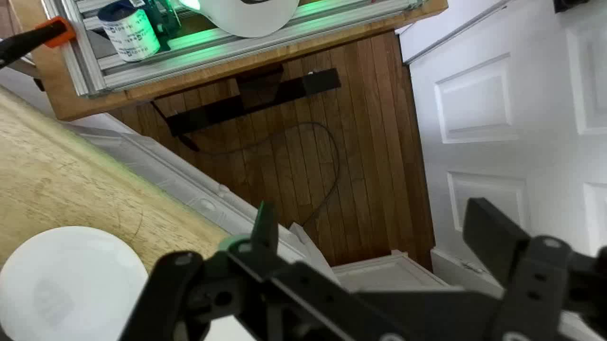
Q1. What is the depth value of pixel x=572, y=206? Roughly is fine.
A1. around 77 cm

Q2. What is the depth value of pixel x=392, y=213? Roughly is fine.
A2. around 142 cm

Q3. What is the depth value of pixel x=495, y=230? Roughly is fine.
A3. around 13 cm

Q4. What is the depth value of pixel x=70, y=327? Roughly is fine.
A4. around 42 cm

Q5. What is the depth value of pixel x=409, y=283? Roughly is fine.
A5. around 115 cm

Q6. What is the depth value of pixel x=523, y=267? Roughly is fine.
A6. around 10 cm

